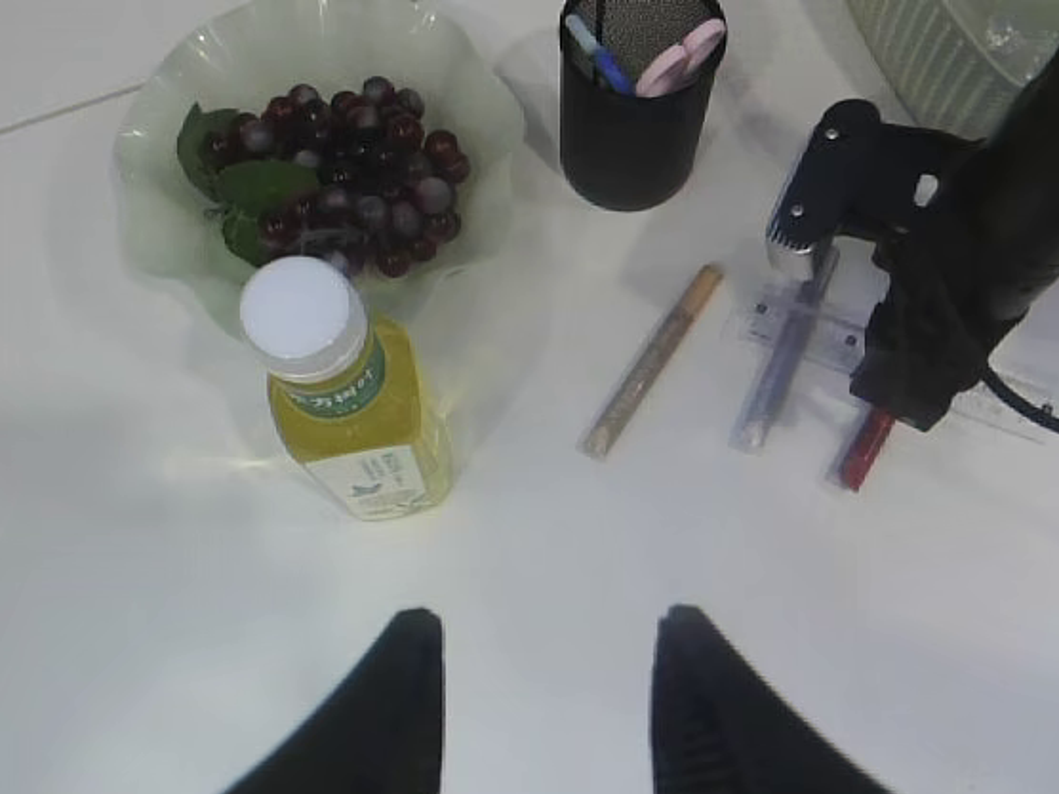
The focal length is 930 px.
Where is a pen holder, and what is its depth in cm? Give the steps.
Position in the image: (629, 147)
Opposite edges: (560, 105), (705, 105)
Apparent size = 705 - 560 = 145 px
Physical size ≈ 7.5 cm
Depth = focal length × physical size / apparent size = 930 × 7.5 / 145 = 48.1 cm
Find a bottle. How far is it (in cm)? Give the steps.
Position in the image: (353, 417)
Opposite edges: (274, 415), (413, 359)
Apparent size = √((413 - 274)² + (415 - 359)²) = 150 px
Physical size ≈ 5.9 cm
Depth = focal length × physical size / apparent size = 930 × 5.9 / 150 = 36.6 cm
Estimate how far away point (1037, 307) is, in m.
0.527
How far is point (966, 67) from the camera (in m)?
0.486
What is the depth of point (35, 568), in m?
0.492
